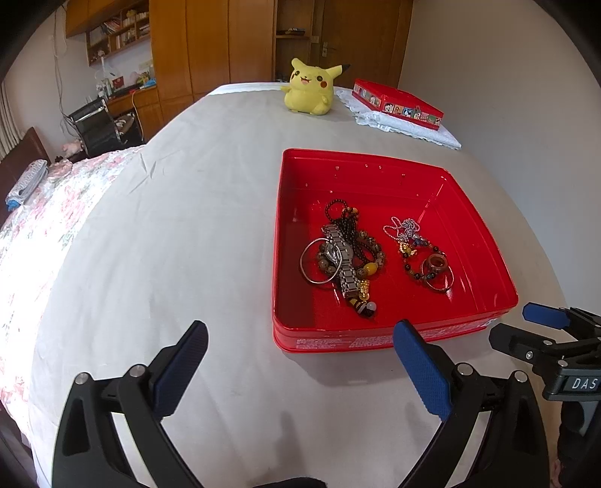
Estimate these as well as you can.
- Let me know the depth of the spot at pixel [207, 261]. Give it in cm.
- The depth is 24.4 cm.
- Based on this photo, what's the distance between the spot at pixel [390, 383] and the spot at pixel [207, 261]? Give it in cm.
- Close to 22.8 cm.
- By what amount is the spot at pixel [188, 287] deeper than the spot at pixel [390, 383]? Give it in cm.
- I'd say 4.6 cm.
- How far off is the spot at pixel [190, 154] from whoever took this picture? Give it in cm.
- 38.4 cm or so.
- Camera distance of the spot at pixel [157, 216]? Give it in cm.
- It's 28.2 cm away.
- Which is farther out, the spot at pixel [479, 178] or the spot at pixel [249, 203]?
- Looks like the spot at pixel [479, 178].
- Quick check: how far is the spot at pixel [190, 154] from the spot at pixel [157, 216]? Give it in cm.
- I'd say 17.6 cm.
